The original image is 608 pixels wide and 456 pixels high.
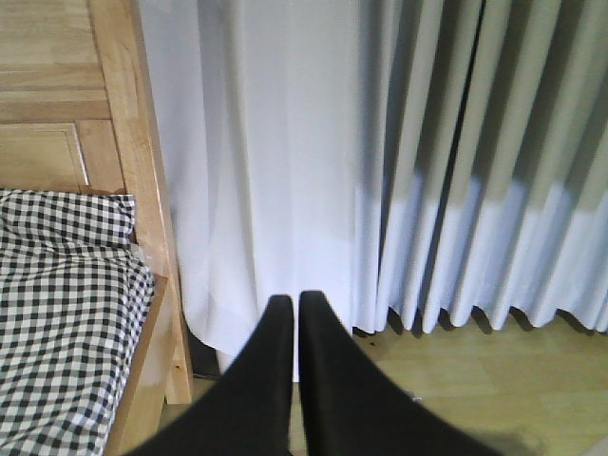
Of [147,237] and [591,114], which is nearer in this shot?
[147,237]

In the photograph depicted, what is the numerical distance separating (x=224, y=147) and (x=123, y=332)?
42.5cm

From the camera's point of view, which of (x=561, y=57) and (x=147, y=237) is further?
(x=561, y=57)

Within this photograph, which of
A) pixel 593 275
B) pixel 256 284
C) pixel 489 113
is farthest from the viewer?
pixel 593 275

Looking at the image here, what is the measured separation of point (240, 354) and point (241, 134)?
84.8 cm

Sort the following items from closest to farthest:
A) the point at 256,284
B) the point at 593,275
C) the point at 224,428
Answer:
the point at 224,428 → the point at 256,284 → the point at 593,275

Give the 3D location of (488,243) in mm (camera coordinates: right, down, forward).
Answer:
(519, 93, 1268)

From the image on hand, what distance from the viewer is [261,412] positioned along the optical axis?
0.069m

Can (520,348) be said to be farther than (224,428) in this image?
Yes

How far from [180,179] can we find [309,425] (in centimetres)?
95.5

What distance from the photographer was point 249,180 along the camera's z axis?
37.28 inches

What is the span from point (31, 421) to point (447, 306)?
1.151 metres

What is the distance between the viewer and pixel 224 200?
1.022 m

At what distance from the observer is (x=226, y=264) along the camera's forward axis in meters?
1.056

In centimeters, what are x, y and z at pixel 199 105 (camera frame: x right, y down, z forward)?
(-19.4, -21.1, 96.8)

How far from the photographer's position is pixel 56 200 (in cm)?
87.2

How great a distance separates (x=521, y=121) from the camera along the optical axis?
109.9 cm

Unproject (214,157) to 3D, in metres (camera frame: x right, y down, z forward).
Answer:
(-0.171, -0.110, 1.000)

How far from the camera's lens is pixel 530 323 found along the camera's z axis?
1.470 metres

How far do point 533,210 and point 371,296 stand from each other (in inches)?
18.52

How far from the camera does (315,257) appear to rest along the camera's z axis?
108.4 centimetres

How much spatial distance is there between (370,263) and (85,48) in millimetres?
831

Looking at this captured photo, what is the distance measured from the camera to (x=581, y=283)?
1391 millimetres
